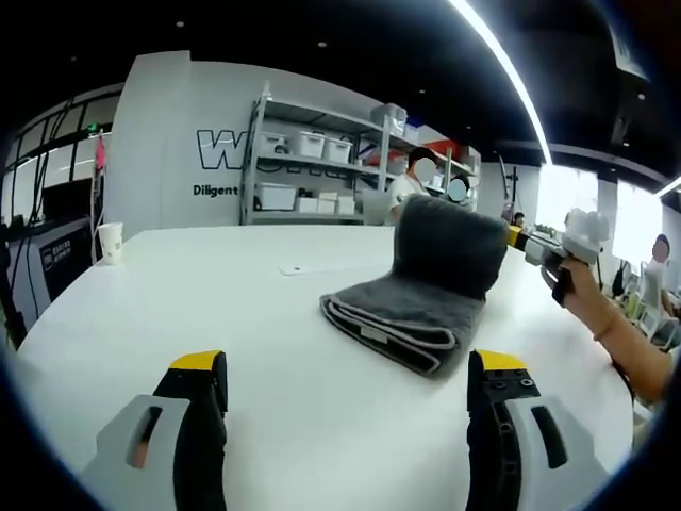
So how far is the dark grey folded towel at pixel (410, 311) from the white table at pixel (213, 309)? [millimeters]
237 millimeters
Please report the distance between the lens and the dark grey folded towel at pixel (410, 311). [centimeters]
24.3 centimeters
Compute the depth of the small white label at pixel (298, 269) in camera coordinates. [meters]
0.422 meters
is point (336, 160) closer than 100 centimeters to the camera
nope
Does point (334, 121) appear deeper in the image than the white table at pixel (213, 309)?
yep
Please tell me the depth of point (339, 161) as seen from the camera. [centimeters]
226.2 centimeters
